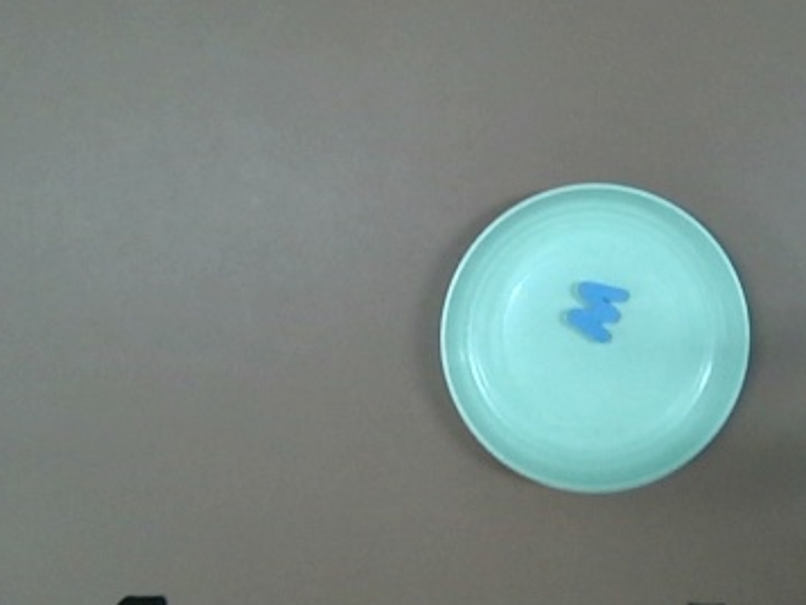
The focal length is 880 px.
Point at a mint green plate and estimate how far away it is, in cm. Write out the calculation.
Location: (594, 319)
Opposite edges: (565, 489), (625, 188)
Size in pixels = √((625 - 565)² + (489 - 188)²) = 307 px
Actual size ≈ 20.0 cm
Distance = focal length · actual size / size in pixels = 880 · 20.0 / 307 = 57.3 cm
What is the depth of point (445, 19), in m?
0.58
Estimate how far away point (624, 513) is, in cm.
59.7
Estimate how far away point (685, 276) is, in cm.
57.8
